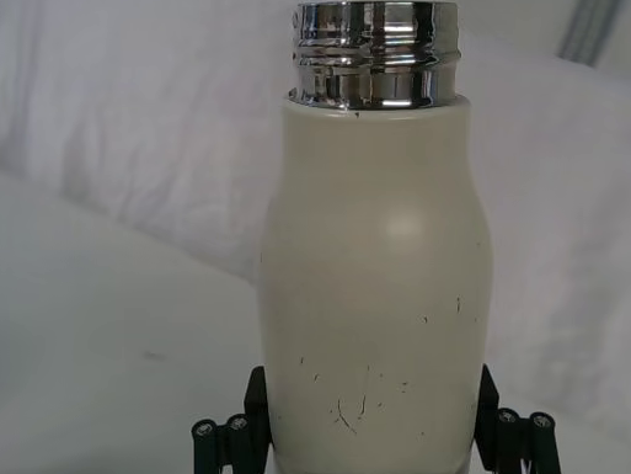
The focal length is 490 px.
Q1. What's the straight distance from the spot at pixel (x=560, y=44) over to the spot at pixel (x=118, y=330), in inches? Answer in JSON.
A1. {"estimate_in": 24.5}

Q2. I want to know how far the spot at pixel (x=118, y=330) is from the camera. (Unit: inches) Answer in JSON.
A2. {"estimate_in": 16.0}

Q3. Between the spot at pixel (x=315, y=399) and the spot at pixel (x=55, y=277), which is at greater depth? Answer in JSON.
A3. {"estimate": "spot at pixel (x=55, y=277)"}

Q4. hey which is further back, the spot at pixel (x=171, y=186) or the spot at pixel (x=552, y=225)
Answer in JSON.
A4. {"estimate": "spot at pixel (x=171, y=186)"}

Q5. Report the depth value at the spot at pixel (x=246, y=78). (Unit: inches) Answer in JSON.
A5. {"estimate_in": 21.2}

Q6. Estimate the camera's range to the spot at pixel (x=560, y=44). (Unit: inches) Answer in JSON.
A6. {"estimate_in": 24.1}

